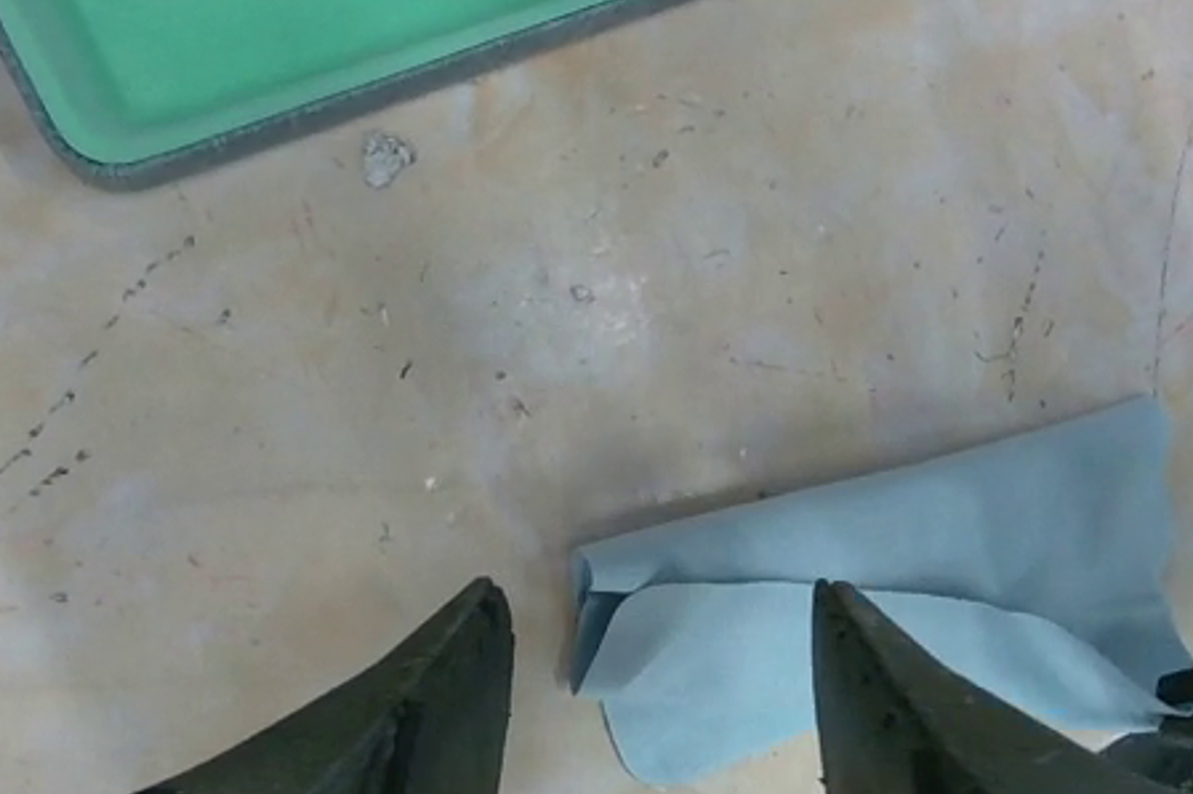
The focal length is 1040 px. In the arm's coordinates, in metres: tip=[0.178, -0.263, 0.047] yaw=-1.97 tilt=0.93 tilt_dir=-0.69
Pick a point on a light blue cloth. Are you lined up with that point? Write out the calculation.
Light blue cloth: pixel (1018, 552)
Where the gripper would land if lowered straight down: (598, 589)
Gap right in the image ≈ 0.090 m
Gap up in the image ≈ 0.003 m
Image right, in the arm's axes = (cos(yaw), sin(yaw)) = (cos(-1.97), sin(-1.97)) = (-0.389, -0.921)
Image up, in the arm's axes = (-sin(yaw), cos(yaw)) = (0.921, -0.389)
Move = gap right · image right + gap up · image up = 0.090 · (-0.389, -0.921) + 0.003 · (0.921, -0.389) = (-0.032, -0.084) m
New position = tip + move = (0.178, -0.263) + (-0.032, -0.084) = (0.146, -0.347) m
Distance to move = √((-0.032)² + (-0.084)²) = 0.090 m
Lined up (within 0.02 m)? 0.090 ≥ 0.02, so no
